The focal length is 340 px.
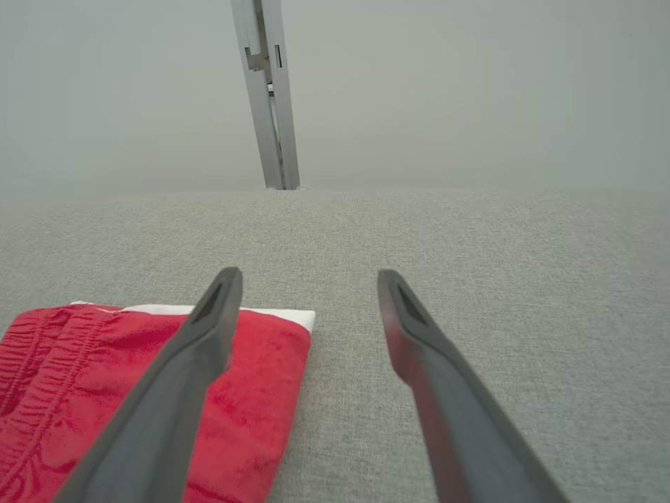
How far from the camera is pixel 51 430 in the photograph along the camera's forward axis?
13.6cm

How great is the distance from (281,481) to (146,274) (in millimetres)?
198

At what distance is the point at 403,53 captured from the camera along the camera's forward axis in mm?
568

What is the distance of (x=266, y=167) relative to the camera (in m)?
0.70

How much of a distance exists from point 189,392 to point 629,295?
0.29m

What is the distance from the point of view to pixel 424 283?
0.840 feet

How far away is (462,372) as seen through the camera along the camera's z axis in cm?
7.3

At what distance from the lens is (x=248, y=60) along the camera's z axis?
0.59m

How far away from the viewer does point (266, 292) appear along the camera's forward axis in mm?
251

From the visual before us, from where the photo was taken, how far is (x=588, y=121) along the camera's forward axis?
608 mm

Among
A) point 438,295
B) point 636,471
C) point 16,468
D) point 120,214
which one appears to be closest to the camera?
point 16,468

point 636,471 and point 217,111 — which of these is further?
point 217,111

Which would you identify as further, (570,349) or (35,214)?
(35,214)

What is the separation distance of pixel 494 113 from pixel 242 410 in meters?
0.63

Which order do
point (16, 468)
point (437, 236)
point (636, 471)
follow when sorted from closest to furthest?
point (16, 468) < point (636, 471) < point (437, 236)

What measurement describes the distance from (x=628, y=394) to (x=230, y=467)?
0.657 ft

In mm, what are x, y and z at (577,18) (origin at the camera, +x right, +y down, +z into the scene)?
(357, -344, 528)

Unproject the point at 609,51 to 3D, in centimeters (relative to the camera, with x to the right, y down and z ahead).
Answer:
(41.8, -30.5, 54.9)

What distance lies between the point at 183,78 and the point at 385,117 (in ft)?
1.24

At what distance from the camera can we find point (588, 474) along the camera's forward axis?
15.9 centimetres

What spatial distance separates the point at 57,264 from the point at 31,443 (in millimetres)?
220

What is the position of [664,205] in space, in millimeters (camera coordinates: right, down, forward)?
(318, -44, 356)

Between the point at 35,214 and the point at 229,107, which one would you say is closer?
the point at 35,214
